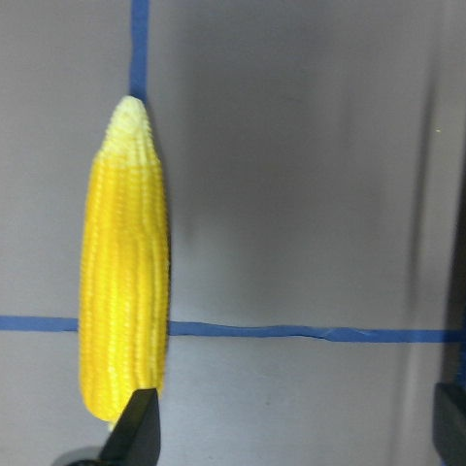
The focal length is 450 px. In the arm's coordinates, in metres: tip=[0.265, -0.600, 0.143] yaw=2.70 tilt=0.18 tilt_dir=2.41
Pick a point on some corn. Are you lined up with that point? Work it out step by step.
Corn: pixel (124, 262)
Where the gripper would land: (240, 285)
Gap right in the image: about -0.068 m
Gap up in the image: about 0.031 m
Image right, in the arm's axes = (cos(yaw), sin(yaw)) = (cos(2.70), sin(2.70)) = (-0.904, 0.427)
Image up, in the arm's axes = (-sin(yaw), cos(yaw)) = (-0.427, -0.904)
Move = gap right * image right + gap up * image up = -0.068 * (-0.904, 0.427) + 0.031 * (-0.427, -0.904) = (0.048, -0.057) m
Target = tip + move = (0.265, -0.600) + (0.048, -0.057) = (0.313, -0.657) m
Distance to move = sqrt(0.048^2 + (-0.057)^2) = 0.075 m
Lined up (within 0.02 m)? 0.075 >= 0.02, so no
